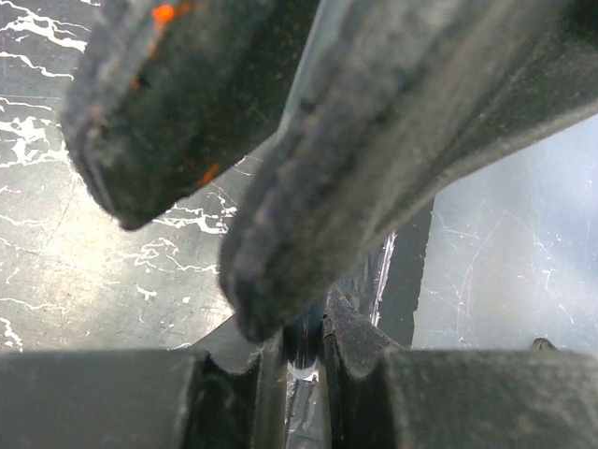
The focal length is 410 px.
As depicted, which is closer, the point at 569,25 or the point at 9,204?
the point at 569,25

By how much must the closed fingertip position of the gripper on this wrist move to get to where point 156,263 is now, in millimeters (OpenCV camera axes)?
(-130, 16, 218)

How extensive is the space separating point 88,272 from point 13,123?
144 millimetres

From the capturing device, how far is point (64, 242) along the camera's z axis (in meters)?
0.343

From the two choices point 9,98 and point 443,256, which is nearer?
point 9,98

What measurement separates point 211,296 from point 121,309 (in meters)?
0.077

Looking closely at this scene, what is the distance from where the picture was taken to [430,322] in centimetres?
46.7

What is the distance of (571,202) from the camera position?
628 mm

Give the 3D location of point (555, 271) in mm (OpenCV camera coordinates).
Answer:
(374, 69, 575)

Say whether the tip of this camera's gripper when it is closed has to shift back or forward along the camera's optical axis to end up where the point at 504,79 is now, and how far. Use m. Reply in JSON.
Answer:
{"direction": "back", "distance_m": 0.095}

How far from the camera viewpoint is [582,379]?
32 mm

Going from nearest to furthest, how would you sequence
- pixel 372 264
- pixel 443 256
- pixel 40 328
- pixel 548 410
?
pixel 548 410
pixel 40 328
pixel 372 264
pixel 443 256

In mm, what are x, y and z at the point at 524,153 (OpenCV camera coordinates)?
(346, -108, 608)

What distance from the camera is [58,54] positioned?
37.7cm

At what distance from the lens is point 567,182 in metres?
0.635

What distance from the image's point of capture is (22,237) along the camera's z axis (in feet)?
1.090

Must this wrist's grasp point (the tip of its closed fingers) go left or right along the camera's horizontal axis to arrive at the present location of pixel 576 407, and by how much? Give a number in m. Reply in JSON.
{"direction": "right", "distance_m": 0.021}

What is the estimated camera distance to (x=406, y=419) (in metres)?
0.030

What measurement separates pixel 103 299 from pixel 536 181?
604 millimetres

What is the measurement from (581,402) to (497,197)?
594 millimetres

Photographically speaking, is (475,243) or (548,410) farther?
(475,243)

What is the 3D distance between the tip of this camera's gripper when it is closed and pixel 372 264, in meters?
0.318

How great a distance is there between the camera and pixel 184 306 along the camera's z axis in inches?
14.49

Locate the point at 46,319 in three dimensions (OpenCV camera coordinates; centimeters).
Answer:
(-20.2, 7.6, 32.5)

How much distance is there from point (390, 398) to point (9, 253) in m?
0.379

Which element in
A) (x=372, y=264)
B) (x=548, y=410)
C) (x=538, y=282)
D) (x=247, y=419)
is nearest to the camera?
(x=548, y=410)

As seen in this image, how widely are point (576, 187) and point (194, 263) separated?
61.7 cm
